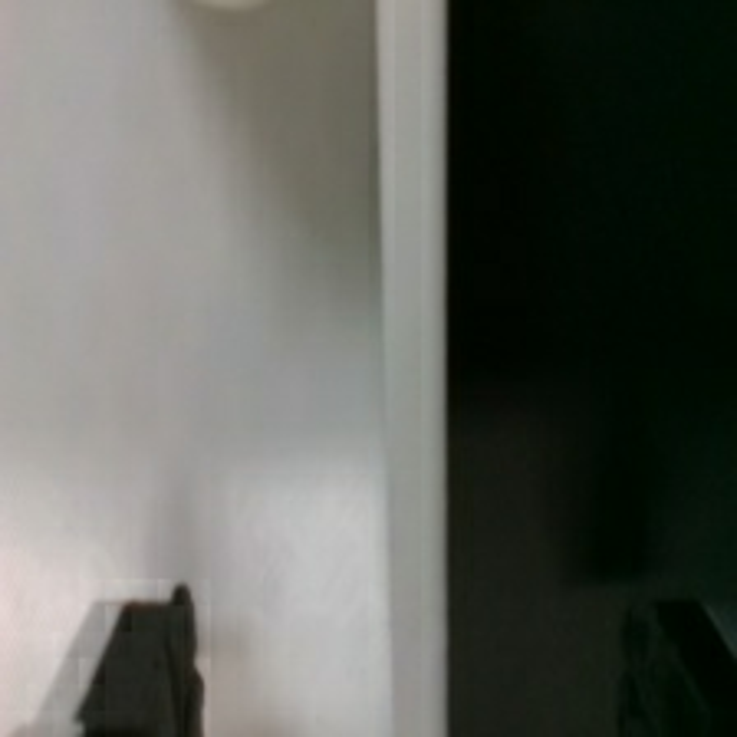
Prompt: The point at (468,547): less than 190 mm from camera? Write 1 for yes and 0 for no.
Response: 1

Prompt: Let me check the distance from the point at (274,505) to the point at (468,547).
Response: about 34 mm

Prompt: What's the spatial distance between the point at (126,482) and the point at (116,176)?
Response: about 29 mm

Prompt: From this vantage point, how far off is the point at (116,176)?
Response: about 78 mm

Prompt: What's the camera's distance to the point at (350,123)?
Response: about 78 mm

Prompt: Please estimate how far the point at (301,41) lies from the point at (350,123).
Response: about 10 mm

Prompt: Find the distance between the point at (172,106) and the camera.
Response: about 77 mm

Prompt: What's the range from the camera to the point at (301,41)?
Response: about 76 mm

